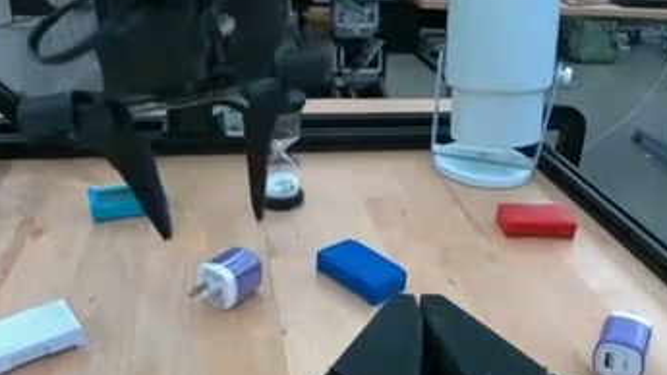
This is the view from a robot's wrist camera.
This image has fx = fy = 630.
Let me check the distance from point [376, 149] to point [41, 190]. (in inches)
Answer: 13.4 in
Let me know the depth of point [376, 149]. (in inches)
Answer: 27.7 in
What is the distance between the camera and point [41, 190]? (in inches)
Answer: 22.9 in
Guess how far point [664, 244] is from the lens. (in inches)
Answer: 19.5 in
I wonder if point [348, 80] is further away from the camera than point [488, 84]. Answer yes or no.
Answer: Yes
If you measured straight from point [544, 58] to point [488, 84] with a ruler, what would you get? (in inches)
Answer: 2.3 in
